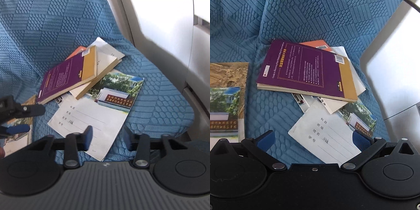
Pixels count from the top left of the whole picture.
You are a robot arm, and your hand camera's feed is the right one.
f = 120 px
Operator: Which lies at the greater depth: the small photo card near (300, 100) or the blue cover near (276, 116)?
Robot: small photo card
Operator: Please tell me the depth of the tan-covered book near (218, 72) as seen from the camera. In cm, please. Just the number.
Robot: 18.7
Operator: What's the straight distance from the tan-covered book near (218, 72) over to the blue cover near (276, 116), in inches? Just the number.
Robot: 6.3
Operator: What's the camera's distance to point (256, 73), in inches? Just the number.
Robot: 9.2
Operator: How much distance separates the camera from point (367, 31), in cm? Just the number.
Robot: 31.9
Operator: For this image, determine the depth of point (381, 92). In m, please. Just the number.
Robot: 0.449
